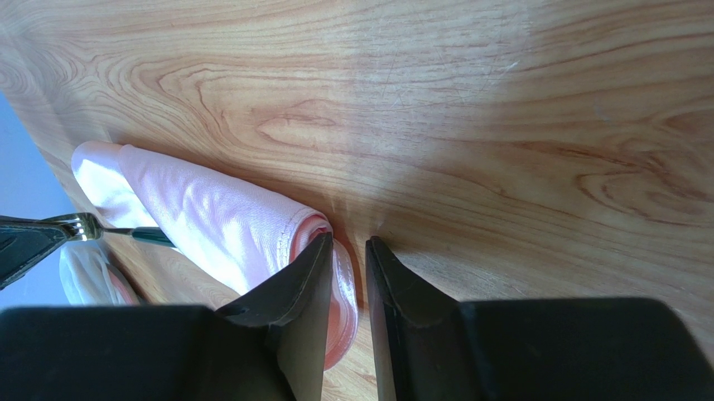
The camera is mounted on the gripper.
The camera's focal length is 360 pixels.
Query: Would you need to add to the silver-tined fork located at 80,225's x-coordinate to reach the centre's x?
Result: yes
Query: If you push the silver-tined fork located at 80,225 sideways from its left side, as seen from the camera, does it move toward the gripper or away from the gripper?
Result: toward the gripper
